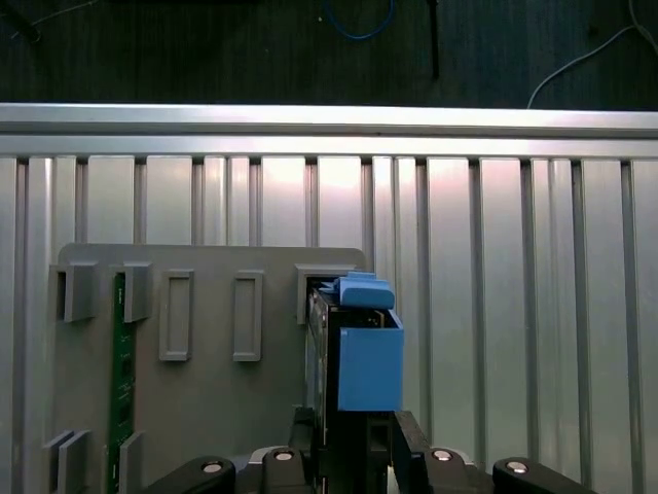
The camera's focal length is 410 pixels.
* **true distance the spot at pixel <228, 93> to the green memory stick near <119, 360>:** 100.2 cm.
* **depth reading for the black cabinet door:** Black cabinet door not found.
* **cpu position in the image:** Not in this picture.
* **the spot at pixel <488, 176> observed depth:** 29.9 cm.
